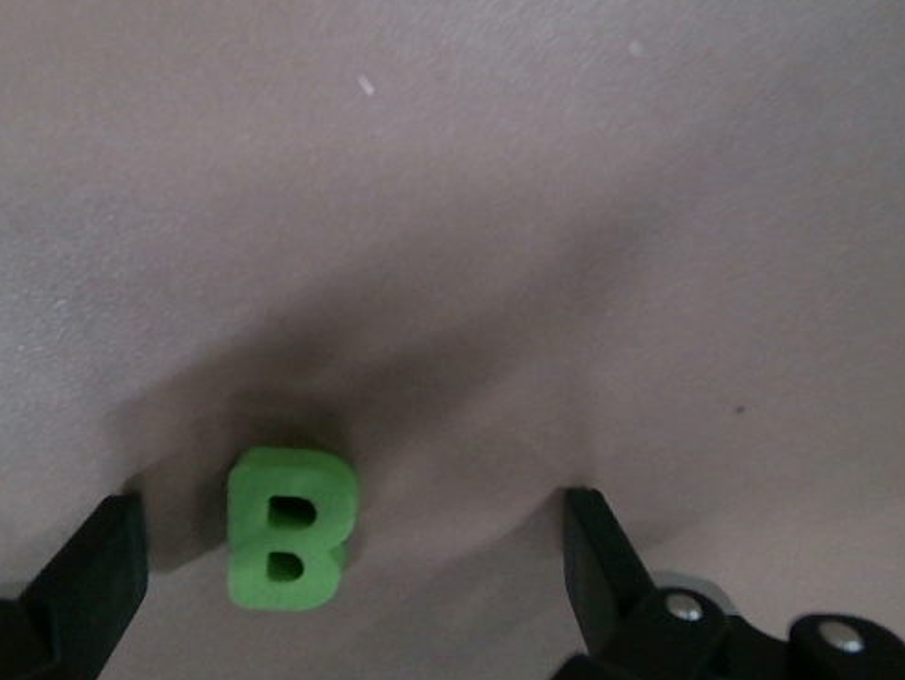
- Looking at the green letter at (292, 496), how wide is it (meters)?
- That'd be about 0.024m.
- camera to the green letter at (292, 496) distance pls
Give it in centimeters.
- Somewhere near 14.6cm.
